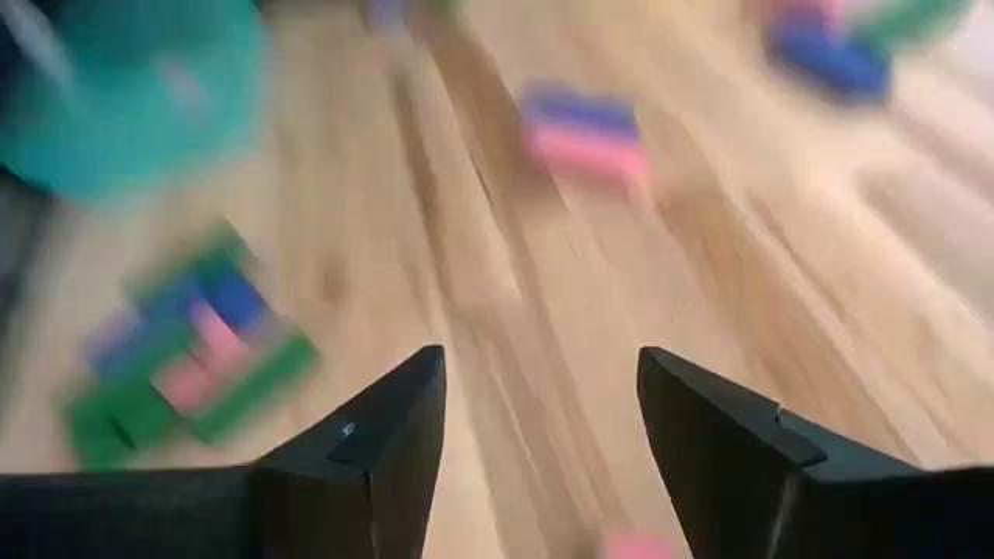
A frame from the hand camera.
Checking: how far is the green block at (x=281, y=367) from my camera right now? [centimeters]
~29.1cm
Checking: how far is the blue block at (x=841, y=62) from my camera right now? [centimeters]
~29.2cm
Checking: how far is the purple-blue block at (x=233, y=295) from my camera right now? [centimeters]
~31.2cm
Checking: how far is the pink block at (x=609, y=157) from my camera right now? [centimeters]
~29.7cm
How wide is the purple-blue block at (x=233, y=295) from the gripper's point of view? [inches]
~1.0in
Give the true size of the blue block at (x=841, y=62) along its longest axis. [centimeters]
~8.1cm
